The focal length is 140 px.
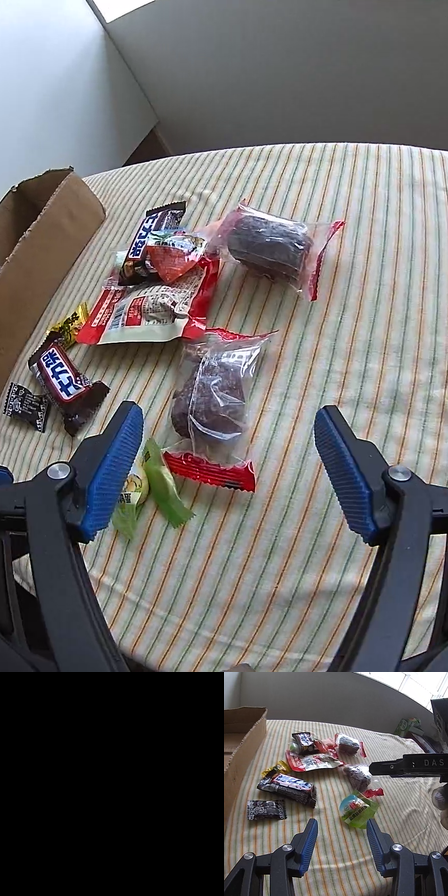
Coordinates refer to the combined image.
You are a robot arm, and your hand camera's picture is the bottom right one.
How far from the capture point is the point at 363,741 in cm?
35.7

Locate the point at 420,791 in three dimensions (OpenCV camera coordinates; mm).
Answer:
(202, 16, 278)

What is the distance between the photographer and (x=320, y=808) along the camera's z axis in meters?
0.183

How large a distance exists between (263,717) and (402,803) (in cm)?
30.5

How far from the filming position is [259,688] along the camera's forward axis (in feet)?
1.635

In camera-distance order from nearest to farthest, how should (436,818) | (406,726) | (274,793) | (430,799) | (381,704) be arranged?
(274,793) < (436,818) < (430,799) < (381,704) < (406,726)

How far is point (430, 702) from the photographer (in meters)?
1.505

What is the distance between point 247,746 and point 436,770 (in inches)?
9.49

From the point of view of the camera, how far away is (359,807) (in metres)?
0.178

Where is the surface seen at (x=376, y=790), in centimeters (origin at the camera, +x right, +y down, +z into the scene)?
(6.7, 1.1, 21.8)

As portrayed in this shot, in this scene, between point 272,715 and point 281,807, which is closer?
point 281,807

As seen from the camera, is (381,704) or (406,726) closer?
(381,704)

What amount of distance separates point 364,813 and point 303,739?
0.179 meters

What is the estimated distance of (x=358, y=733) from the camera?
1.254ft

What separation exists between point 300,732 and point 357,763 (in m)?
0.156

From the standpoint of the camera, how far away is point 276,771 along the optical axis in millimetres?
191

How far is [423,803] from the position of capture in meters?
0.250
